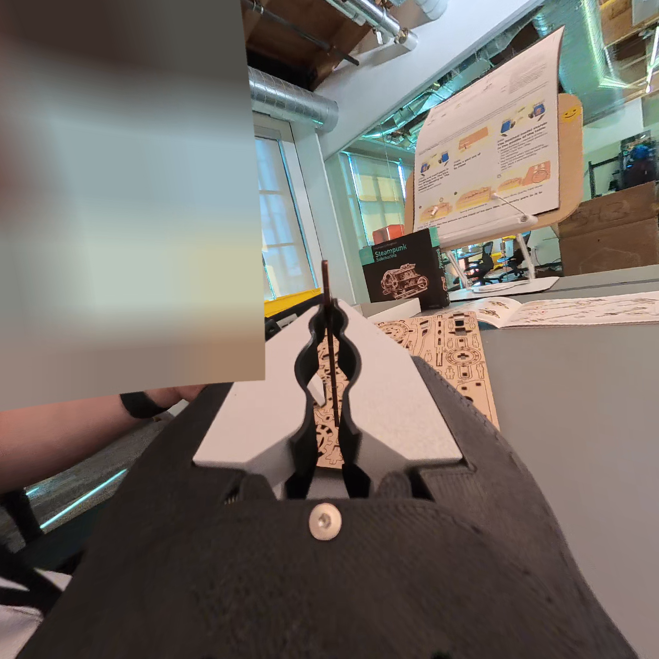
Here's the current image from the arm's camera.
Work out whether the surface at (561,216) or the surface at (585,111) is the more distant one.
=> surface at (585,111)
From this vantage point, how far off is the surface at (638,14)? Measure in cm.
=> 254
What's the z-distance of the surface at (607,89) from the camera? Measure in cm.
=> 378
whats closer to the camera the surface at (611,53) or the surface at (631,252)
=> surface at (631,252)
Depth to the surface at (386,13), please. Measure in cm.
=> 220
